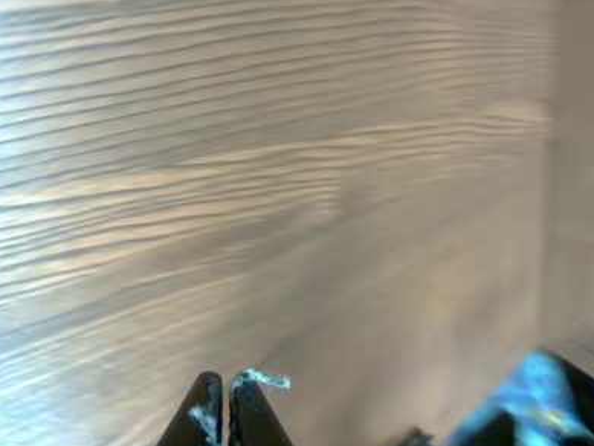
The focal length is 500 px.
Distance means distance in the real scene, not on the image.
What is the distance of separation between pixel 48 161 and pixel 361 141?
28.7 cm

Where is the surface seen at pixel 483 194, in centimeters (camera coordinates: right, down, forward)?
(23.7, -3.7, 67.7)

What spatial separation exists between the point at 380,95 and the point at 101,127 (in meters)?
0.285

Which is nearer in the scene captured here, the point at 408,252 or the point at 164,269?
the point at 164,269

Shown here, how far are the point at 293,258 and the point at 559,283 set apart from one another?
2.094 ft

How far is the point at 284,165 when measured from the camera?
0.392 meters

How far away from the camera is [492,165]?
27.00 inches

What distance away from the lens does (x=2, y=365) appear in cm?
24.7

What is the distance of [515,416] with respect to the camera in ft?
0.898

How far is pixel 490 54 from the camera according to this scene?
0.640 meters

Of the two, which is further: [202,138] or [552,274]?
[552,274]

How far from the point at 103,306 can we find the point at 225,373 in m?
0.122

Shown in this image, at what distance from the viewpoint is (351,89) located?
1.455 feet

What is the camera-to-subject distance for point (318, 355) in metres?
0.455

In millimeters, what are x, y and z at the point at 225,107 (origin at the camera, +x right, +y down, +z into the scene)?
(-50, -80, 340)

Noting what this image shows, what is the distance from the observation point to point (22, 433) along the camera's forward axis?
0.259 metres

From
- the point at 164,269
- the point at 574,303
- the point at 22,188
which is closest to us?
the point at 22,188

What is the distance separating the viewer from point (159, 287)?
0.317 m

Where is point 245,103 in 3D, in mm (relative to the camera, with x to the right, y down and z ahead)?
(-38, -86, 353)

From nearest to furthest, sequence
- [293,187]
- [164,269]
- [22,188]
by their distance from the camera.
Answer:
1. [22,188]
2. [164,269]
3. [293,187]

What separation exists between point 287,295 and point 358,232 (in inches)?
4.05

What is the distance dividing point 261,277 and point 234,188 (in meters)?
0.077

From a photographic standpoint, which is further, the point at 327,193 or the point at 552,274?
the point at 552,274
